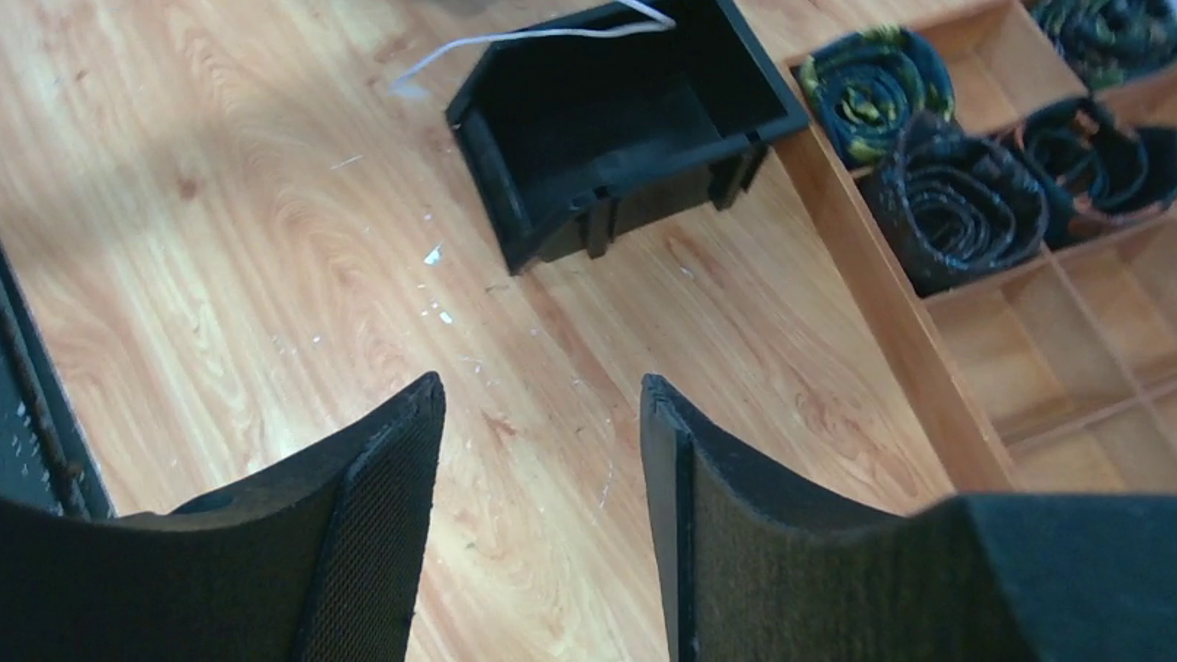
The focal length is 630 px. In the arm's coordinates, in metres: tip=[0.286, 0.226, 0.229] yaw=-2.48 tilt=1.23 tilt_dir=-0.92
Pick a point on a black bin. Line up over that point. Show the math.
Black bin: at (614, 130)
Where the gripper would land: (549, 480)
Error right in the picture ≈ 0.041 m
Error up in the picture ≈ 0.229 m
Picture right, in the arm's axes = (cos(yaw), sin(yaw)) = (cos(-2.48), sin(-2.48)) = (-0.789, -0.614)
Picture up, in the arm's axes = (-sin(yaw), cos(yaw)) = (0.614, -0.789)
Move = error right · picture right + error up · picture up = 0.041 · (-0.789, -0.614) + 0.229 · (0.614, -0.789) = (0.108, -0.206) m
New position = tip + move = (0.286, 0.226) + (0.108, -0.206) = (0.394, 0.020) m
Length of the move = √(0.108² + (-0.206)²) = 0.233 m
Lined up before moving (within 0.02 m)? 0.233 ≥ 0.02, so no
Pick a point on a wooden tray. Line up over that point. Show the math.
Wooden tray: at (1040, 359)
Where the gripper would land: (549, 480)
Error right in the picture ≈ 0.294 m
Error up in the picture ≈ 0.069 m
Picture right, in the arm's axes = (cos(yaw), sin(yaw)) = (cos(-2.48), sin(-2.48)) = (-0.789, -0.614)
Picture up, in the arm's axes = (-sin(yaw), cos(yaw)) = (0.614, -0.789)
Move = error right · picture right + error up · picture up = 0.294 · (-0.789, -0.614) + 0.069 · (0.614, -0.789) = (-0.190, -0.235) m
New position = tip + move = (0.286, 0.226) + (-0.190, -0.235) = (0.096, -0.009) m
Length of the move = √((-0.190)² + (-0.235)²) = 0.302 m
Lined up before moving (within 0.02 m)? 0.302 ≥ 0.02, so no
